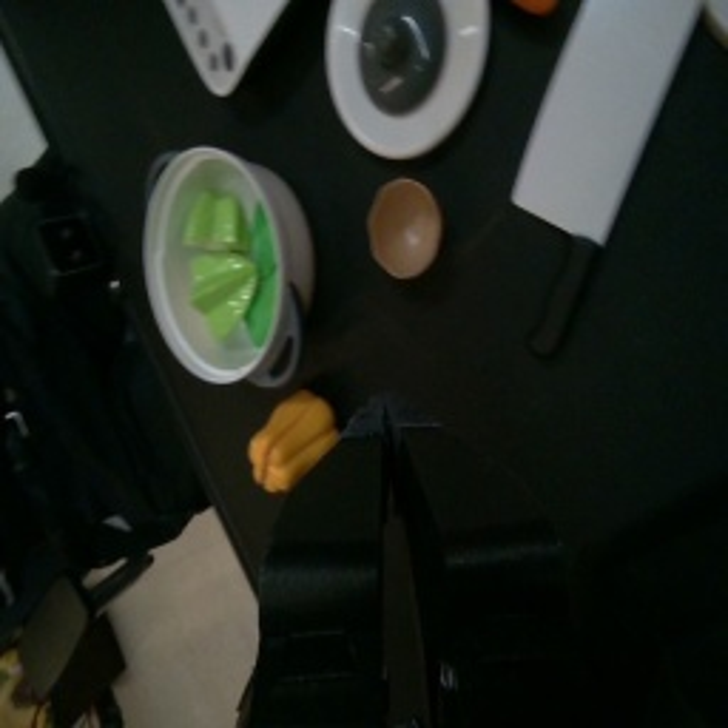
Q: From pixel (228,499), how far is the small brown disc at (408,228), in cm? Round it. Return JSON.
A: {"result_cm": 25}
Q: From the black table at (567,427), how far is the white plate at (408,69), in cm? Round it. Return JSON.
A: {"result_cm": 19}
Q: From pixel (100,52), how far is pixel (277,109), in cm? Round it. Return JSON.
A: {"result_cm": 20}
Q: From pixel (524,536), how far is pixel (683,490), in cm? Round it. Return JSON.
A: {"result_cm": 22}
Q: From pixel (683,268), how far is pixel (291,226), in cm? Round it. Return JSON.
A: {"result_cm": 23}
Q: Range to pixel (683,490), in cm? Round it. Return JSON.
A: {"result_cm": 24}
